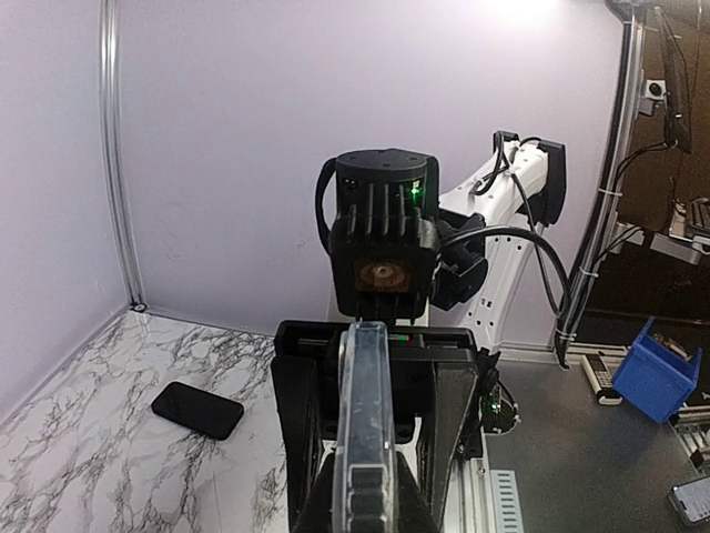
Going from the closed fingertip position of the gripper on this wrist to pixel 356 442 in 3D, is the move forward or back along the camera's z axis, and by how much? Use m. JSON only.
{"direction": "back", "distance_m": 0.026}

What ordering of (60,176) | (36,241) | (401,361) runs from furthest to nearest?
(60,176), (36,241), (401,361)

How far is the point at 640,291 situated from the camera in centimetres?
228.3

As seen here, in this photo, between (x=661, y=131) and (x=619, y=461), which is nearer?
(x=619, y=461)

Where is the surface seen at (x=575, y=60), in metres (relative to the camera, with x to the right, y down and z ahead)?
(0.372, -0.372, 0.508)

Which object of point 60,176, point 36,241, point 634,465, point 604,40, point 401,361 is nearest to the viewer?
point 401,361

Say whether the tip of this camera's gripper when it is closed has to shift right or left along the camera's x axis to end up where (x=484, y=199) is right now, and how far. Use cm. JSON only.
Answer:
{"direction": "right", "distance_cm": 11.4}

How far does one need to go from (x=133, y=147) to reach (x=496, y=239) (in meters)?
0.759

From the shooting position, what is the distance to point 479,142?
606mm

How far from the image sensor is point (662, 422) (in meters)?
0.518

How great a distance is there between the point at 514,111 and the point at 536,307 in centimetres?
39.1

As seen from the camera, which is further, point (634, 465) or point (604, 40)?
point (604, 40)

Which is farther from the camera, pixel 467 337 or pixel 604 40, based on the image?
pixel 604 40

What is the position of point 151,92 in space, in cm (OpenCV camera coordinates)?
(-44.4, -38.2, 64.1)

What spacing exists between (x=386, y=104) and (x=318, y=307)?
0.429 meters

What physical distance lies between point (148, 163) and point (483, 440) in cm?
84.9

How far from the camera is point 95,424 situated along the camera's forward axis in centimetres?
47.2

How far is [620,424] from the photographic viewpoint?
536mm

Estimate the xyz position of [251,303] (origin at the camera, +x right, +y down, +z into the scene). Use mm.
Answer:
(-248, 66, 814)

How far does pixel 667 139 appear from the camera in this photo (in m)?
0.362

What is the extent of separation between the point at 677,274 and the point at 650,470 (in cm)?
264.0

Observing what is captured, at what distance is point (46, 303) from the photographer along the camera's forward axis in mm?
557

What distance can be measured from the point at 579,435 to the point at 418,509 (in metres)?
0.625

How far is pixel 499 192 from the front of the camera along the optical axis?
0.341 m

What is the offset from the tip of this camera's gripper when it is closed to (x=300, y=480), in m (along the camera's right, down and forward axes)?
(-0.025, 0.027, 0.037)

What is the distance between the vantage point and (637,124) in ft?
1.670

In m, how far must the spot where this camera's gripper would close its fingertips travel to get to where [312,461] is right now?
0.057
